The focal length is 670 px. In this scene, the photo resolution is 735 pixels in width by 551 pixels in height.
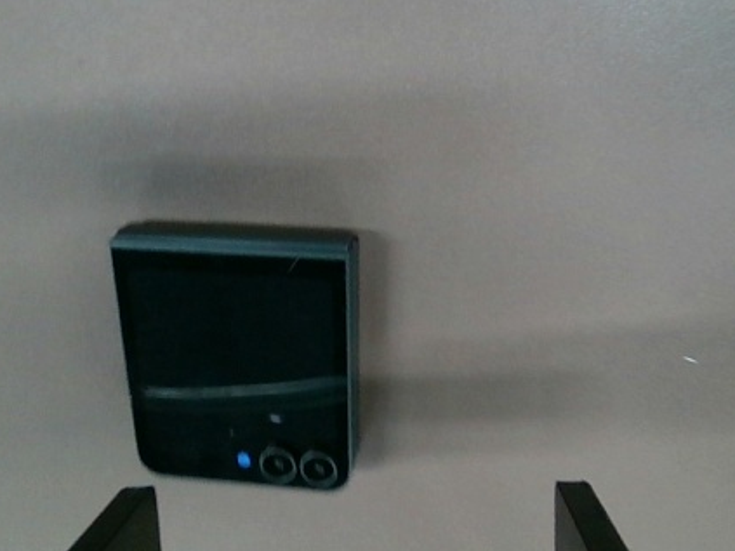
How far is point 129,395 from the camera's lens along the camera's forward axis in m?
0.210

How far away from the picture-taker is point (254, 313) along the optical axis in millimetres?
192

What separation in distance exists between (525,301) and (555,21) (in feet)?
0.259

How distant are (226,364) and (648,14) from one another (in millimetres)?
150

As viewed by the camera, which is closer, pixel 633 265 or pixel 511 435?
pixel 633 265

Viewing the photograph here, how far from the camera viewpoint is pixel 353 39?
0.181 metres

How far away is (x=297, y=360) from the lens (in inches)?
7.71

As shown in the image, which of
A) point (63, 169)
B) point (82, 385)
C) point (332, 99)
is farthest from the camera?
point (82, 385)

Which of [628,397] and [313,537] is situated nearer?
[628,397]

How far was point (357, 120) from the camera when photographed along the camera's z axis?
188 mm

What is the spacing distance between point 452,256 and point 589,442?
7.5 centimetres

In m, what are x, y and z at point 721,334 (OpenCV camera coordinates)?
(0.104, 0.017, 0.191)

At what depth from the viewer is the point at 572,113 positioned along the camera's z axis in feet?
0.583

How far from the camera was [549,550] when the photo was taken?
0.741ft

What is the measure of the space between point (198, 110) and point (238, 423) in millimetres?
93

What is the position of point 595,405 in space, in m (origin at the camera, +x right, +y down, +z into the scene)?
(0.070, 0.040, 0.205)

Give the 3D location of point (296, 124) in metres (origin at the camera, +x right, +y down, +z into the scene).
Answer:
(-0.020, -0.043, 0.191)

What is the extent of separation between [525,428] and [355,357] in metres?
0.059

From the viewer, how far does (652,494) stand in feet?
0.698

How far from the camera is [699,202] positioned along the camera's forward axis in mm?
180

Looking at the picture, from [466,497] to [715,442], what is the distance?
0.264 ft

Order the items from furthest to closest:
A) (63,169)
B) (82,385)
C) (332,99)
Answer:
(82,385) → (63,169) → (332,99)

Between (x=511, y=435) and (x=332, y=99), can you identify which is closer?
(x=332, y=99)
